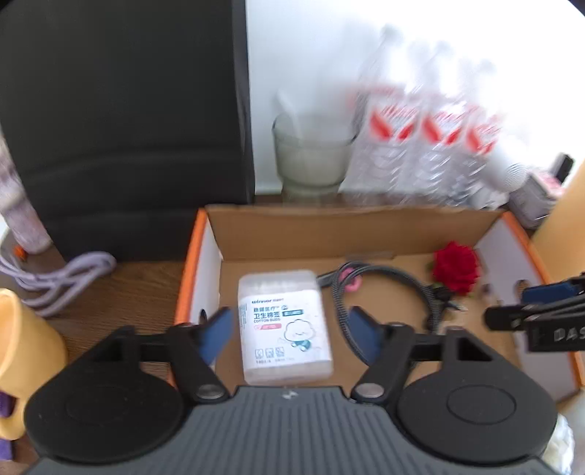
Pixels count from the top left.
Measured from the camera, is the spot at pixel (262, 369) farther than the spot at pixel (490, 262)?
no
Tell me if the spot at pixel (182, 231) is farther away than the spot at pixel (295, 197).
no
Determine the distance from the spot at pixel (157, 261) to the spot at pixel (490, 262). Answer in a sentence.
The segment joining the spot at pixel (157, 261) and the spot at pixel (490, 262) has a length of 392mm.
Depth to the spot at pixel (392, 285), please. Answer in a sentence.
The camera is separated from the spot at pixel (392, 285) by 264mm.
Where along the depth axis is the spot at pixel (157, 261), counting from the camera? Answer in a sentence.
By my estimate, the spot at pixel (157, 261) is 277mm from the camera.
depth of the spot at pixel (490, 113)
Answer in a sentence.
The distance from the camera to the spot at pixel (490, 113) is 232mm.
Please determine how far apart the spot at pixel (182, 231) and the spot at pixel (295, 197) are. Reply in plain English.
Straight-line distance, the spot at pixel (182, 231) to the spot at pixel (295, 197): 124mm.
